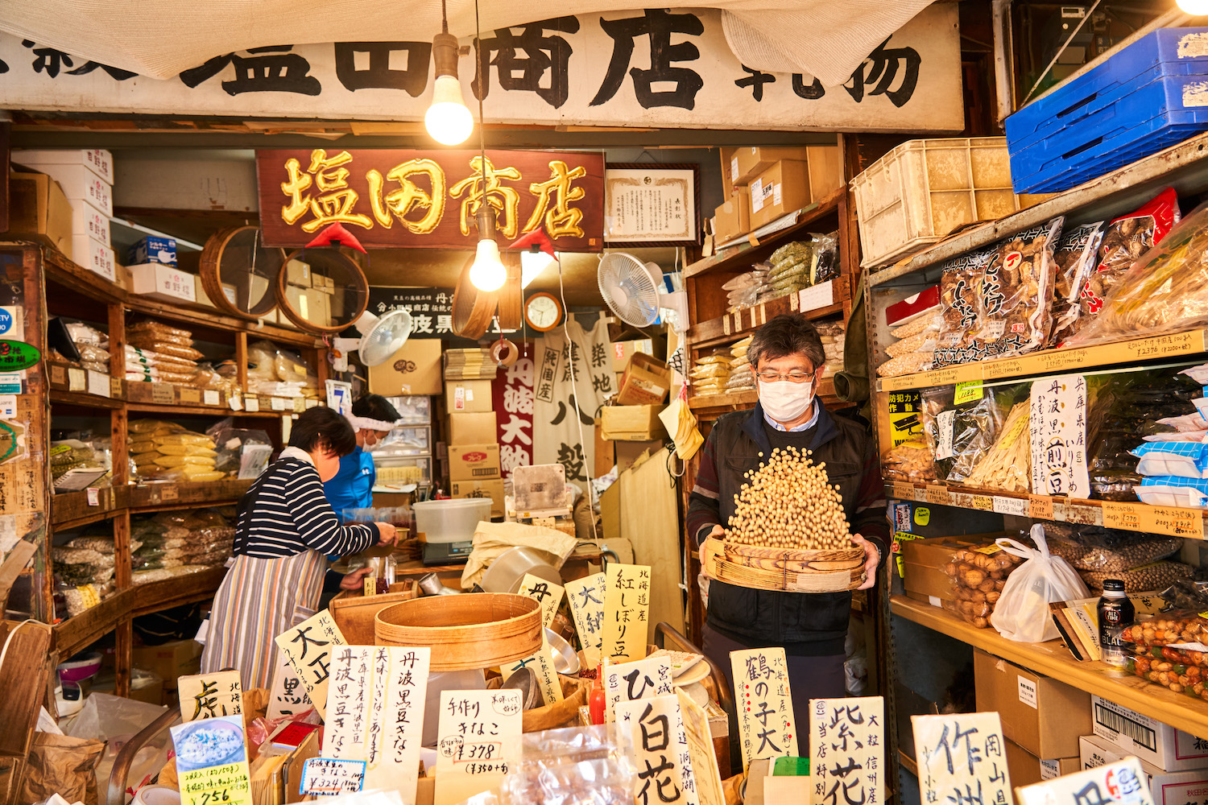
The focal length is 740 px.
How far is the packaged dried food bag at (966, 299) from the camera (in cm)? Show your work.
Opposite edges: (967, 253), (958, 364)
Actual span: about 35.5 cm
Span in the image = sqrt((967 - 958)^2 + (364 - 253)^2) = 111 px
Distance = focal length * actual span / span in the image = 740 * 35.5 / 111 = 236.7 cm
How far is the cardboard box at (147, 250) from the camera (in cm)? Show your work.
Opposite edges: (128, 250), (176, 252)
Actual span: about 26.4 cm
Span in the image = sqrt((176 - 128)^2 + (252 - 250)^2) = 48 px
Distance = focal length * actual span / span in the image = 740 * 26.4 / 48 = 407.0 cm
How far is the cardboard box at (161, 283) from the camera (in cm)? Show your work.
Opposite edges: (127, 269), (194, 286)
Actual span: about 37.2 cm
Span in the image = sqrt((194 - 127)^2 + (286 - 269)^2) = 69 px
Distance = focal length * actual span / span in the image = 740 * 37.2 / 69 = 399.0 cm
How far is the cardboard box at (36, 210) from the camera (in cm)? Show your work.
Opposite edges: (10, 173), (70, 258)
Actual span: about 41.9 cm
Span in the image = sqrt((70 - 10)^2 + (258 - 173)^2) = 104 px
Distance = focal length * actual span / span in the image = 740 * 41.9 / 104 = 298.1 cm
